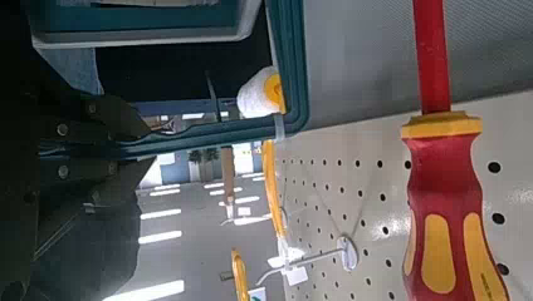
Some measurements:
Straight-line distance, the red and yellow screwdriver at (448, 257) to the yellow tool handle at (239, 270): 14.0 inches.
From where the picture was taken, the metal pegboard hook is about 11.2 inches away.
